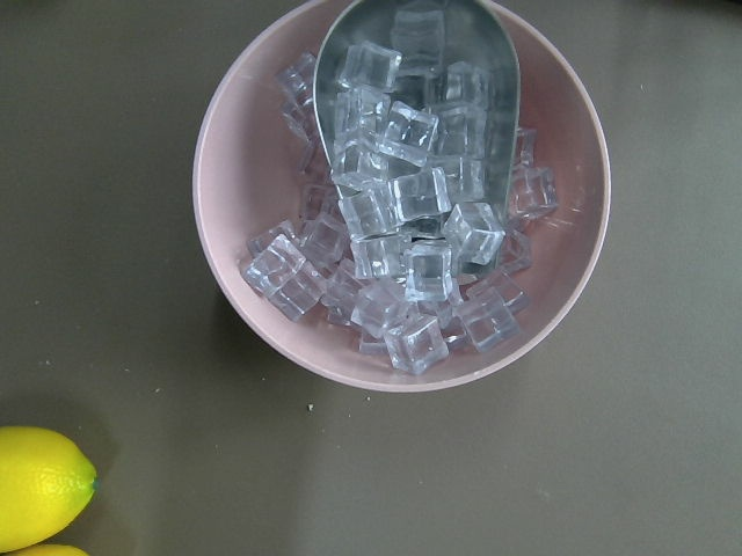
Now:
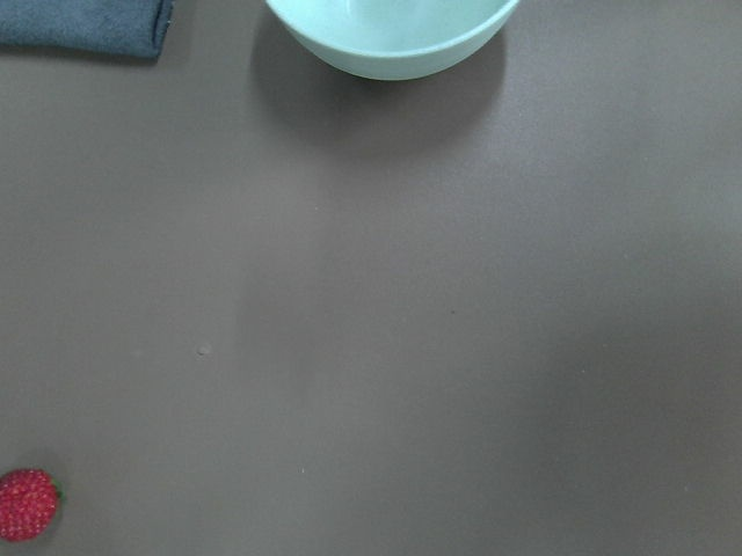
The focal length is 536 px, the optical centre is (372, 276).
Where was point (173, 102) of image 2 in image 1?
out of view
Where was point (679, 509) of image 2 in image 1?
[159, 273]
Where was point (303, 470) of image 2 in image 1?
out of view
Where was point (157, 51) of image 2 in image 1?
out of view
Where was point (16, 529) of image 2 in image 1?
out of view
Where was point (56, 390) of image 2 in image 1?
out of view
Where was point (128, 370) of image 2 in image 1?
out of view
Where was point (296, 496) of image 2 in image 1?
out of view
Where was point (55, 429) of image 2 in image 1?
out of view
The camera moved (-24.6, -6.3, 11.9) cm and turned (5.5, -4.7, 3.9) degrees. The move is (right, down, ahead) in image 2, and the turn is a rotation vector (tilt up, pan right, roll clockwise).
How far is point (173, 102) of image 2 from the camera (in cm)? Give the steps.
Same point in image 1: out of view, so can't triangulate
Depth ≈ 29.4 cm
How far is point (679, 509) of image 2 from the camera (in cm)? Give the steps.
Same point in image 1: (159, 273)
Lens distortion: small
With the camera's turn undone = (159, 273) rotated by (-5.5, 4.7, -3.9) degrees = (209, 337)
Parallax in x = 209 - 679 = -470 px
Pixels from centre = 209 - 372 = -163 px
Depth = (focal length × move right - pixels from centre × move ahead) / parallax = (536 × (-24.6) - (-163) × 11.9) / (-470) = (-13185.6 - (-1939.7)) / (-470) = -11245.9 / (-470) = 23.9 cm
